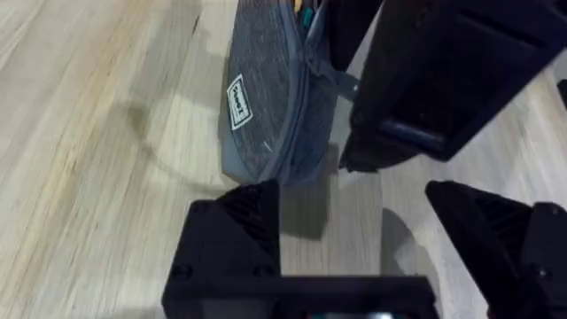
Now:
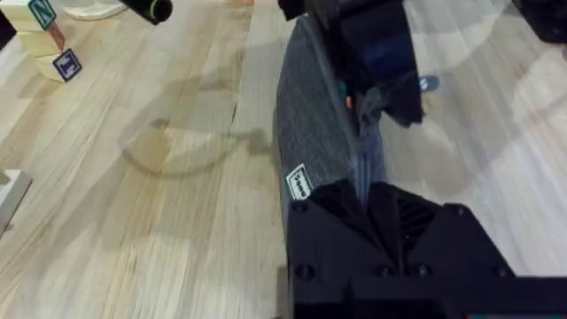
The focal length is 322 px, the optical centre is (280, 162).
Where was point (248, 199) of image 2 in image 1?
[203, 114]
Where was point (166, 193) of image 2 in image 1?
[114, 98]
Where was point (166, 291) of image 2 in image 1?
[109, 194]
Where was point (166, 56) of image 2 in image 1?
out of view
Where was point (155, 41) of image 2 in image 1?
out of view
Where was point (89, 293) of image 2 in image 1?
[19, 189]
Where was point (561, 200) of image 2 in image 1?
[494, 149]
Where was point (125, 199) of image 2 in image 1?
[65, 98]
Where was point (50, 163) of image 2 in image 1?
out of view
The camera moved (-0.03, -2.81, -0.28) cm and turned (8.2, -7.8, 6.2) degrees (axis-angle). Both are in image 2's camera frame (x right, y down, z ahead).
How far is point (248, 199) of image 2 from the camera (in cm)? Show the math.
In image 1: (203, 114)
Lens distortion: small
With the camera's turn undone = (203, 114) rotated by (-8.2, 7.8, -6.2) degrees = (247, 167)
Parallax in y = 167 - 199 = -32 px
Pixels from centre = 167 - 162 = 5 px
Depth = (focal length × move down - pixels from centre × move ahead) / parallax = (322 × (-2.81) - 5 × (-0.28)) / (-32) = (-904.82 - (-1.4)) / (-32) = -903.42 / (-32) = 28.2 cm
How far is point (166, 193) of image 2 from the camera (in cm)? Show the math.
In image 1: (114, 98)
Lens distortion: small
With the camera's turn undone = (114, 98) rotated by (-8.2, 7.8, -6.2) degrees = (165, 162)
Parallax in y = 162 - 193 = -31 px
Pixels from centre = 162 - 162 = 0 px
Depth = (focal length × move down - pixels from centre × move ahead) / parallax = (322 × (-2.81) - 0 × (-0.28)) / (-31) = (-904.82 - 0) / (-31) = -904.82 / (-31) = 29.2 cm
